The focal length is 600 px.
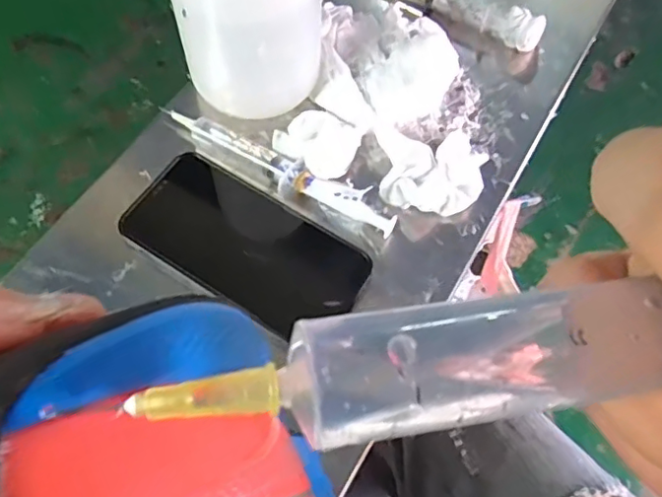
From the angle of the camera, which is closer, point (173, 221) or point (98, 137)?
point (173, 221)

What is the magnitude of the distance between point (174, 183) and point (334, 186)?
0.335 ft

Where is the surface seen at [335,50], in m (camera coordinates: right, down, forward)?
(0.003, -0.138, 0.418)

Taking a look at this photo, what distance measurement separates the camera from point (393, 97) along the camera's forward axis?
1.317 ft

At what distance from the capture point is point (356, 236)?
380mm

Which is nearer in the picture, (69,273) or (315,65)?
(69,273)

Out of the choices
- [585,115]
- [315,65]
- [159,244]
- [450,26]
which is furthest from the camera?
[585,115]

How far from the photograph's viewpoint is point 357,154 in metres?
0.408

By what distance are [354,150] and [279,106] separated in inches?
2.46

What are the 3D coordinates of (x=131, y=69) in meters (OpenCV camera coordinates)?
(-0.159, -0.143, 0.478)

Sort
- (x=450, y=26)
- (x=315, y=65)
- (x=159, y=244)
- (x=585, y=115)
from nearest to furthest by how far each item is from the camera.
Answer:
(x=159, y=244), (x=315, y=65), (x=450, y=26), (x=585, y=115)

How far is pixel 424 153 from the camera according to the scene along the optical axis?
0.391 meters

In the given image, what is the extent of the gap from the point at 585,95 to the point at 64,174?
1220mm

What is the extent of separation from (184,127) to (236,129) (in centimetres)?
3.5

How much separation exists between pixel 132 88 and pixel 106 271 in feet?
0.571

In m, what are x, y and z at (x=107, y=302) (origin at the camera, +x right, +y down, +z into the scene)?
(-0.134, 0.032, 0.359)

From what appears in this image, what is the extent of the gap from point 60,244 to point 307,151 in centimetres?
16.7

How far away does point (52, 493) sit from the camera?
2.94 inches

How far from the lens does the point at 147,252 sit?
0.358m

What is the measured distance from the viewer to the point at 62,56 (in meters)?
0.481

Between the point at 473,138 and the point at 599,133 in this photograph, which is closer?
the point at 473,138

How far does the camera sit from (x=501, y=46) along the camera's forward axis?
1.512 feet

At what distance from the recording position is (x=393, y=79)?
396 millimetres
